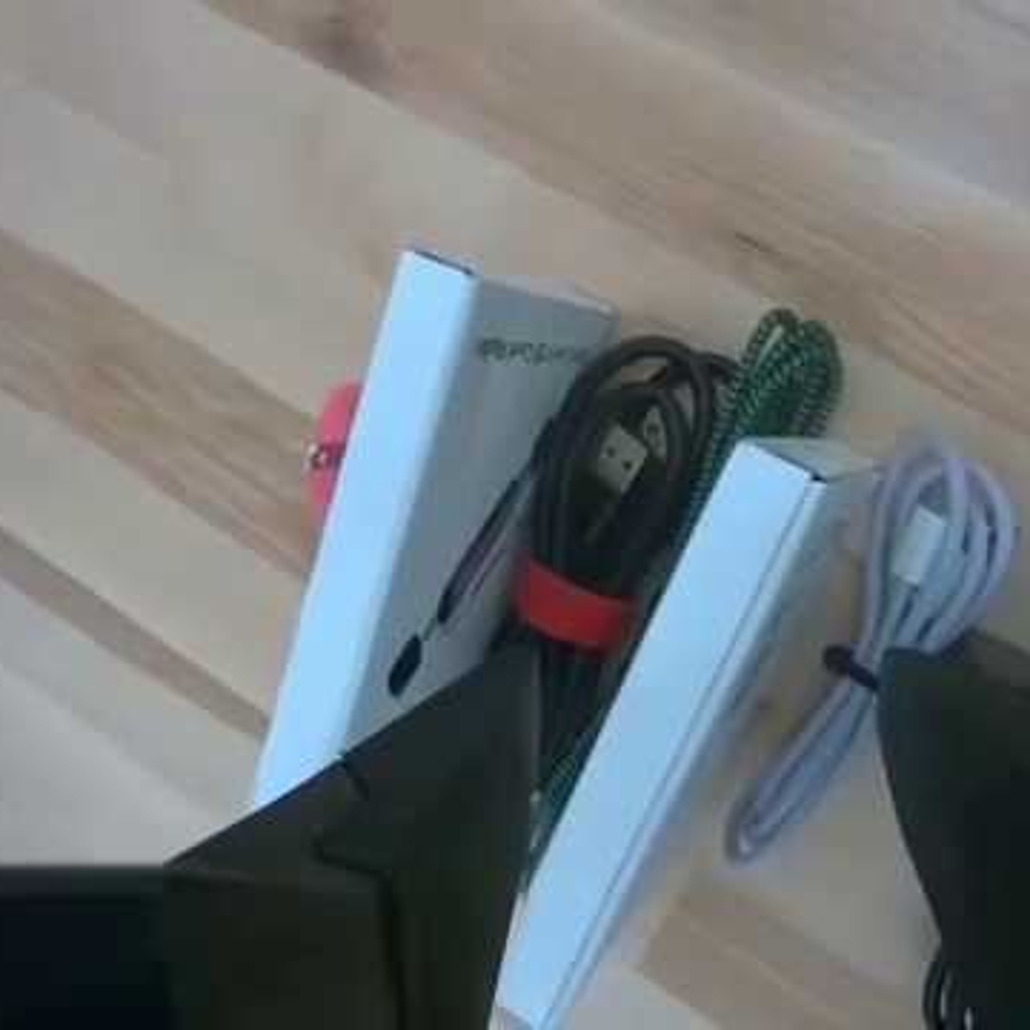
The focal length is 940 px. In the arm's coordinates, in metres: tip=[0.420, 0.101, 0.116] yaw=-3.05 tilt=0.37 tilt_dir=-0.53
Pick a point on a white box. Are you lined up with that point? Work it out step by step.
White box: at (788, 496)
Spot straight below the gripper: (772, 598)
Error right in the picture ≈ 0.003 m
Error up in the picture ≈ 0.017 m
Picture right, in the arm's axes = (cos(yaw), sin(yaw)) = (cos(-3.05), sin(-3.05)) = (-0.996, -0.091)
Picture up, in the arm's axes = (-sin(yaw), cos(yaw)) = (0.091, -0.996)
Move = error right × picture right + error up × picture up = 0.003 × (-0.996, -0.091) + 0.017 × (0.091, -0.996) = (-0.001, -0.017) m
Target = tip + move = (0.420, 0.101) + (-0.001, -0.017) = (0.419, 0.084) m
Length of the move = √((-0.001)² + (-0.017)²) = 0.017 m
Lined up (within 0.02 m)? 0.017 < 0.02, so yes
